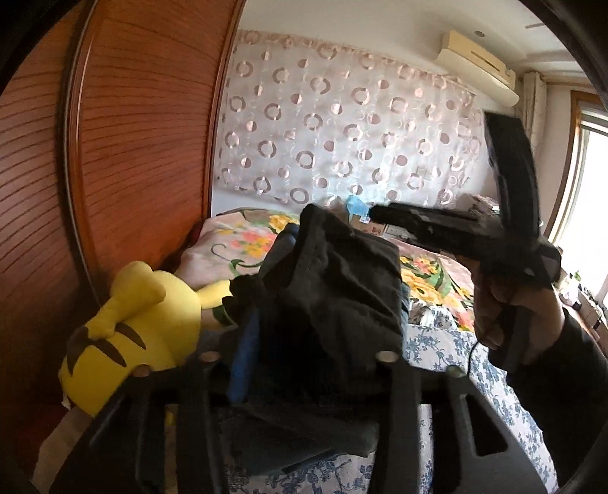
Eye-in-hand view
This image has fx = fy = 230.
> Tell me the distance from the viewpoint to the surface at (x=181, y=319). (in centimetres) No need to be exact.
Maybe 42 cm.
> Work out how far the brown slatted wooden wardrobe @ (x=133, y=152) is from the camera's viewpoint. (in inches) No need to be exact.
19 in, roughly.
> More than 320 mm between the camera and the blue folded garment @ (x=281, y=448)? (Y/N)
N.
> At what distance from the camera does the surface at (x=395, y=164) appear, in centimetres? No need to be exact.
About 178 cm.
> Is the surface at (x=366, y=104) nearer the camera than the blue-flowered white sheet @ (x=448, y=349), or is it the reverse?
The blue-flowered white sheet @ (x=448, y=349), it seems.
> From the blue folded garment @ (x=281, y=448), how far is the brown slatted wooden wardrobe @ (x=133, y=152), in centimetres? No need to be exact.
I'd say 70 cm.
